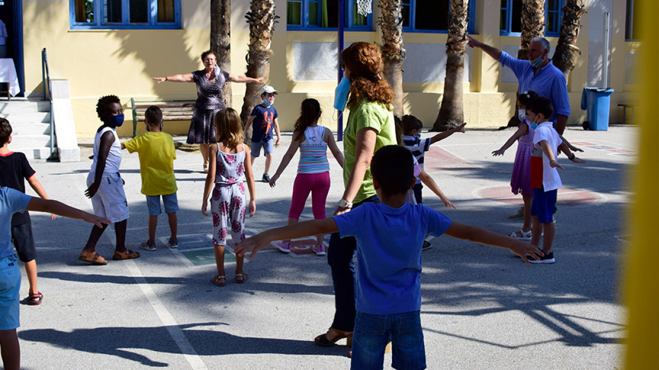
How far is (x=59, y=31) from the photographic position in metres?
15.2

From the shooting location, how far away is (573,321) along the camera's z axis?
514 cm

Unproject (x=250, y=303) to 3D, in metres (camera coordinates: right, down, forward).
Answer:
(-0.64, 0.96, 5.54)

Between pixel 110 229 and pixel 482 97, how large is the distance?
13.5 m

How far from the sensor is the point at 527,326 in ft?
16.6

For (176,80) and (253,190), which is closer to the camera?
(253,190)

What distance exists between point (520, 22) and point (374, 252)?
745 inches

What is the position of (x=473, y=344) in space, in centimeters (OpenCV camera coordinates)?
(100, 111, 474)

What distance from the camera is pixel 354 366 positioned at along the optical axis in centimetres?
327

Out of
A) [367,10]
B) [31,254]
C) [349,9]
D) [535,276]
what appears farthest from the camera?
[349,9]

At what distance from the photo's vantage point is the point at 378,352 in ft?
10.7

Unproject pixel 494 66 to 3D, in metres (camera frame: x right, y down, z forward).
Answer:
(4.67, -3.35, 19.31)

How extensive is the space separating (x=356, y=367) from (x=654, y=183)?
2260 mm

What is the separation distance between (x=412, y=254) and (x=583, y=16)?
1926 centimetres

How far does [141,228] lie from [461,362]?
4684 mm

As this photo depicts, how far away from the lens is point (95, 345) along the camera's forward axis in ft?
15.4

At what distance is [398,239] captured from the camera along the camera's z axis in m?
3.27

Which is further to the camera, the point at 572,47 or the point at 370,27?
the point at 370,27

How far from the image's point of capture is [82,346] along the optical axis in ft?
15.4

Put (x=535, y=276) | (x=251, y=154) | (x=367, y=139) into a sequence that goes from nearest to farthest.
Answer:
(x=367, y=139), (x=535, y=276), (x=251, y=154)

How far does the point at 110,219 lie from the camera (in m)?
6.42

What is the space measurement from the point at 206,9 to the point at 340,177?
7344mm
